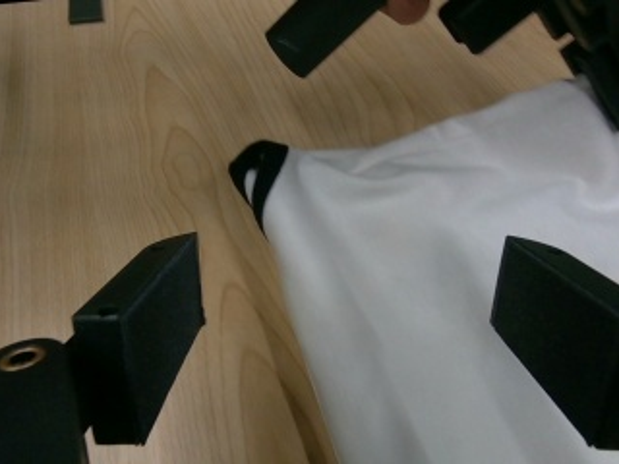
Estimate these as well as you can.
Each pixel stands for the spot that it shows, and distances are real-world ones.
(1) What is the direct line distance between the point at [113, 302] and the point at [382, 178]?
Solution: 12.8 cm
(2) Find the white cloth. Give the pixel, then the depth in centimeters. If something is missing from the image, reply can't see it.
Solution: [442, 271], 16.1 cm
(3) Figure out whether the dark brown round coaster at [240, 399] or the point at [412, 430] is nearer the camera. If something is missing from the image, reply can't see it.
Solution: can't see it
